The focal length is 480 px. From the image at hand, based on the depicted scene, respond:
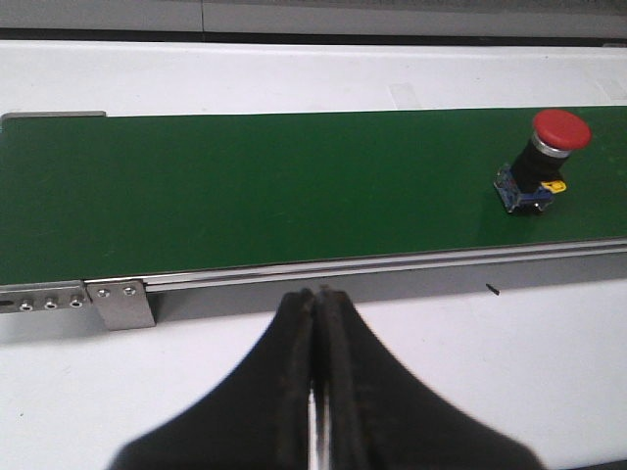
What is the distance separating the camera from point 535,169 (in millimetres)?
349

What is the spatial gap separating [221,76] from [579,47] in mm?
488

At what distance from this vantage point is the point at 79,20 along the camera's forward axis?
1.790 feet

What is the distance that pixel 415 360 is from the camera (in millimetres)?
369

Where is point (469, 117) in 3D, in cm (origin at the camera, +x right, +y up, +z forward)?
(14.2, 8.8, 44.0)

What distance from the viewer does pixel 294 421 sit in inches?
2.75

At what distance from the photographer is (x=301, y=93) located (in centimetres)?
54.2

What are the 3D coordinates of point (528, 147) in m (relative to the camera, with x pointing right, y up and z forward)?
(0.154, 0.047, 0.348)

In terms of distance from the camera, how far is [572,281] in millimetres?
429

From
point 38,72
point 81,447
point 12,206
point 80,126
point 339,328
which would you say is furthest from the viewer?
point 38,72

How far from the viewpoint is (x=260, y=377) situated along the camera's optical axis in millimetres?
78

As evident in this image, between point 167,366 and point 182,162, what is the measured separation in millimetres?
151

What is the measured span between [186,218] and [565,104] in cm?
48.3

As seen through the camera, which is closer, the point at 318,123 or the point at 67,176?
the point at 67,176

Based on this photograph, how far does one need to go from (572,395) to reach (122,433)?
324 mm

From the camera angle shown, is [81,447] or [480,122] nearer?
[81,447]

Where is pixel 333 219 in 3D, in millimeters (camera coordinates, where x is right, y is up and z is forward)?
(14, -5, 352)

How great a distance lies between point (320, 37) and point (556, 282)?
0.392m

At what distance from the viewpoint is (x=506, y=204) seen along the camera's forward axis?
375 mm

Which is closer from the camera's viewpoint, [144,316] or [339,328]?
[339,328]

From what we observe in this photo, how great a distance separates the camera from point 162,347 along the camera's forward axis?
0.353 m

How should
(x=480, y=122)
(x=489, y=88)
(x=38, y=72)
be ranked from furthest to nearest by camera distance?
(x=489, y=88), (x=38, y=72), (x=480, y=122)
